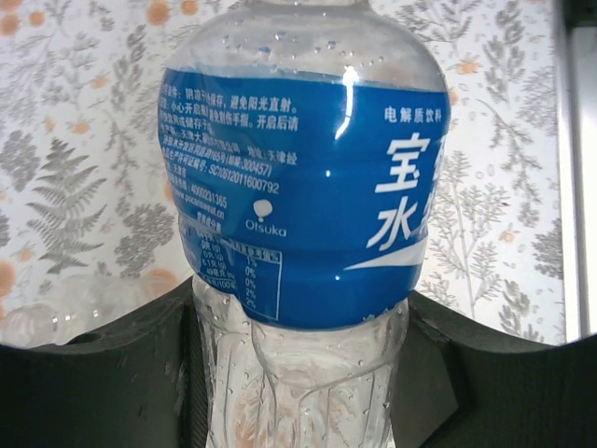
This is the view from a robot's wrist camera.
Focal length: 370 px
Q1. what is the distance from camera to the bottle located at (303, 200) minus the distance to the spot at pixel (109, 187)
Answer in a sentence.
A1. That's about -34.0 cm.

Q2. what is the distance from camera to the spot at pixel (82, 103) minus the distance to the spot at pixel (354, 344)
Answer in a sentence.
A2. That's about 33.7 cm.

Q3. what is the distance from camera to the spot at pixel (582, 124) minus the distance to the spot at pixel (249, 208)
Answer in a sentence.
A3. That's about 27.2 cm.

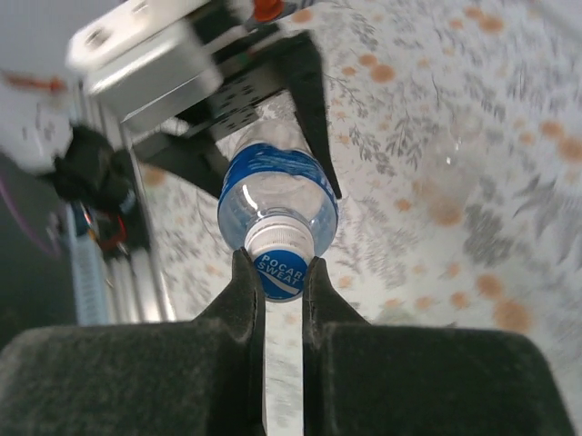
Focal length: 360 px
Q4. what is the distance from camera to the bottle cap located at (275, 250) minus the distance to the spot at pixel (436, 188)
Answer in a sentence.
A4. That's about -34.6 cm.

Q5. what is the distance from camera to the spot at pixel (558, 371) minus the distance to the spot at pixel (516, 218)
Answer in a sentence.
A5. That's about -7.5 cm.

